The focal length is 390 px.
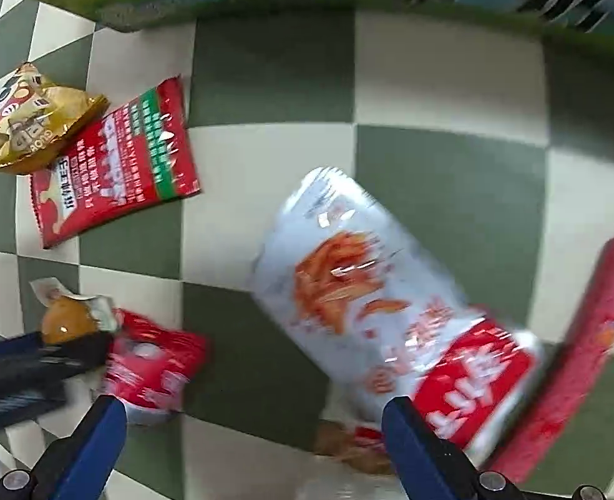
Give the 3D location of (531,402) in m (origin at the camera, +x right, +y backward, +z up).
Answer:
(0.098, -0.133, -0.059)

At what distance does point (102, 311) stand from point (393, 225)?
0.159 metres

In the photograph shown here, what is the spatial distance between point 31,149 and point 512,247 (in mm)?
230

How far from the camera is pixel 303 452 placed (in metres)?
0.168

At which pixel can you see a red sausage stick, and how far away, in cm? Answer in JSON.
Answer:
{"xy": [574, 355], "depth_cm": 12.0}

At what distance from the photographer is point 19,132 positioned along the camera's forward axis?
15.2 cm

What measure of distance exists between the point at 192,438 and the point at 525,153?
0.215 m

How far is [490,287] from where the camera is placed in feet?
0.451

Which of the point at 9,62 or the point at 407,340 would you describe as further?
the point at 9,62

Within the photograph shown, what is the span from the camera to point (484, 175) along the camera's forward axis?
0.442ft

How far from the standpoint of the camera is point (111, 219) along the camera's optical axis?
0.622ft

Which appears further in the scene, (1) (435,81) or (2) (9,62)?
(2) (9,62)

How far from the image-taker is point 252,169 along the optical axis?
163mm

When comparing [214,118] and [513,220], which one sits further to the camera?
[214,118]

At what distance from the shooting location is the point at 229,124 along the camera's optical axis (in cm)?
16.3

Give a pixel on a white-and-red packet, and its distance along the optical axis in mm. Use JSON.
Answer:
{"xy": [380, 299], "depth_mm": 142}

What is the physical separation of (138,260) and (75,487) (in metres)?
0.140

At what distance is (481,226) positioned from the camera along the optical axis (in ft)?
0.449

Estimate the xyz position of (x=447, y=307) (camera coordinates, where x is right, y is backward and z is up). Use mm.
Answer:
(53, -136, -20)
